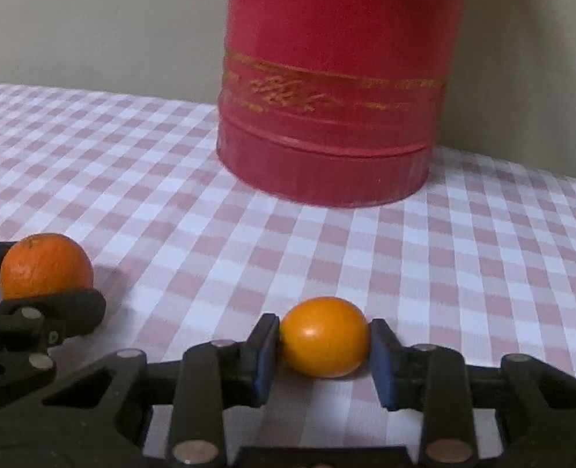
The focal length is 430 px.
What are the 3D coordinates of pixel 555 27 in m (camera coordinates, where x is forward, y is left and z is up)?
(0.278, -0.220, 0.173)

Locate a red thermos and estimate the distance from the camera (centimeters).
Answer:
[340, 25], 19.6 centimeters

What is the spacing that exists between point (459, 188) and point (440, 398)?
24.0 cm

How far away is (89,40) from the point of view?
0.394 meters

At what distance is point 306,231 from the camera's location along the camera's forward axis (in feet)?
0.764

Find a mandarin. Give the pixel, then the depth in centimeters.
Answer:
(45,265), 14.8 centimeters

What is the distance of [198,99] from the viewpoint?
1.327 ft

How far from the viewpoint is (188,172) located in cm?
27.2

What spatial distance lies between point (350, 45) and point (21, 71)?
44.9 cm

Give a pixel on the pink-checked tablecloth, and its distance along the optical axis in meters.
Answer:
[537, 274], 0.216 meters

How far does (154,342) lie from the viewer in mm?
166

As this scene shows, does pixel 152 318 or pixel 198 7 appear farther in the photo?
pixel 198 7

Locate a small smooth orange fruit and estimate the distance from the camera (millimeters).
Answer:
(324, 336), 130 millimeters

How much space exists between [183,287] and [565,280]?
0.210m

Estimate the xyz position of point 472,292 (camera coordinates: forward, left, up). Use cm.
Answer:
(20.3, -9.2, -3.0)

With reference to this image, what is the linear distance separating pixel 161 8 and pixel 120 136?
0.150 m

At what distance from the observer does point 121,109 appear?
348 mm

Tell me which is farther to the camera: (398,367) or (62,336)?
(62,336)

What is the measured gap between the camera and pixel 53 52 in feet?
1.353

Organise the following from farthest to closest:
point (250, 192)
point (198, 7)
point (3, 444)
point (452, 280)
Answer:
point (198, 7) → point (250, 192) → point (452, 280) → point (3, 444)

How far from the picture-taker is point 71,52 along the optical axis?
0.408 metres
